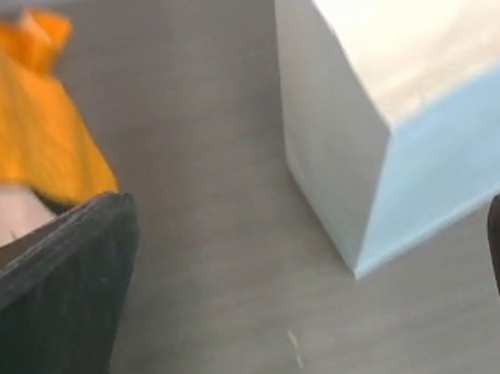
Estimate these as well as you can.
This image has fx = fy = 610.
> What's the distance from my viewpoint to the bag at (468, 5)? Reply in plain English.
It's about 17.3 inches away.
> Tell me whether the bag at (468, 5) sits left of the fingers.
no
